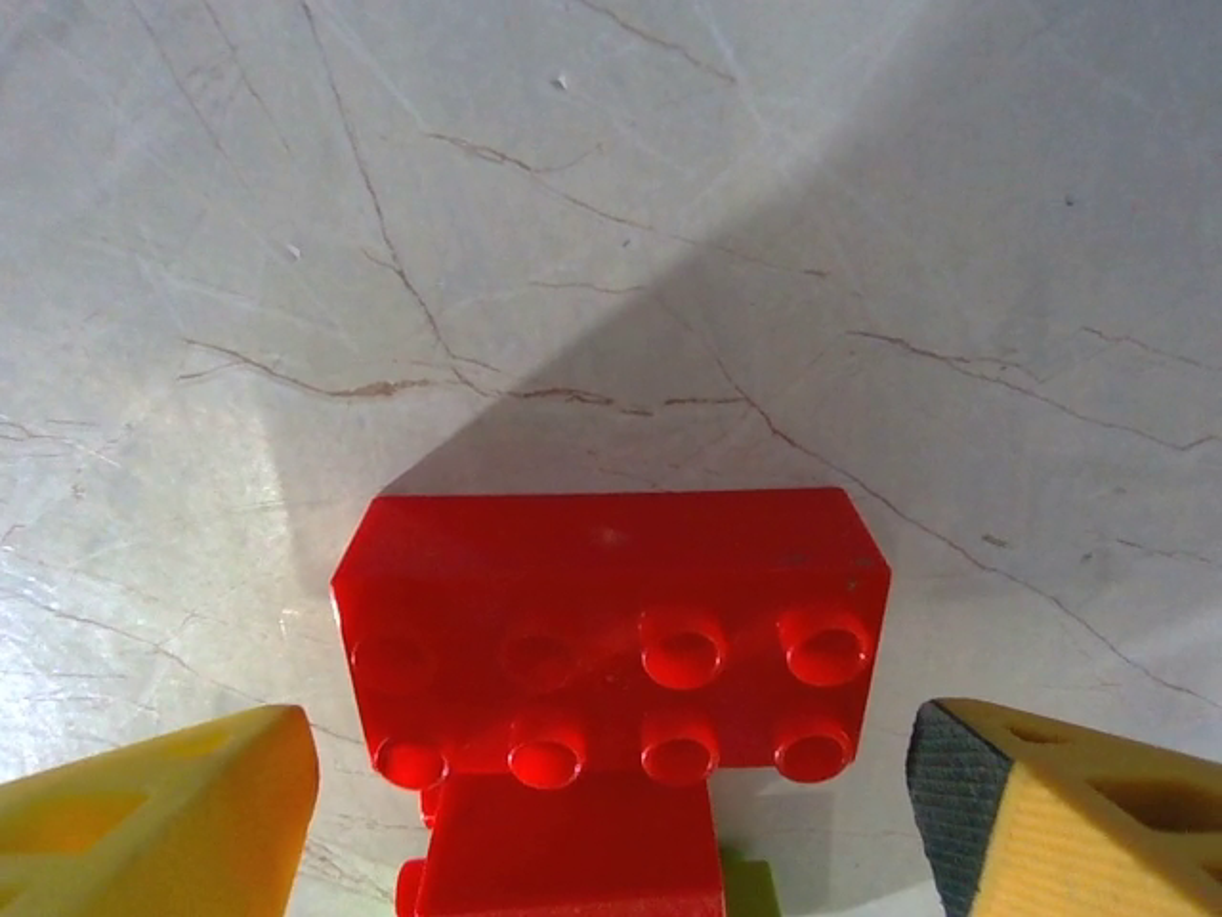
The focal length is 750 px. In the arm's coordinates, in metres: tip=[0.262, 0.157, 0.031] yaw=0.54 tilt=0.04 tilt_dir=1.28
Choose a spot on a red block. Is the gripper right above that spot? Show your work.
Red block: pixel (548, 640)
Spot straight below the gripper: (613, 740)
Error right in the image ~ -0.007 m
Error up in the image ~ 0.016 m
Image right, in the arm's axes = (cos(yaw), sin(yaw)) = (cos(0.54), sin(0.54)) = (0.858, 0.514)
Image up, in the arm's axes = (-sin(yaw), cos(yaw)) = (-0.514, 0.858)
Move = error right * image right + error up * image up = -0.007 * (0.858, 0.514) + 0.016 * (-0.514, 0.858) = (-0.014, 0.010) m
Goal = tip + move = (0.262, 0.157) + (-0.014, 0.010) = (0.248, 0.167) m
Distance to move = sqrt((-0.014)**2 + 0.010**2) = 0.017 m
Lined up (within 0.02 m)? 0.017 < 0.02, so yes
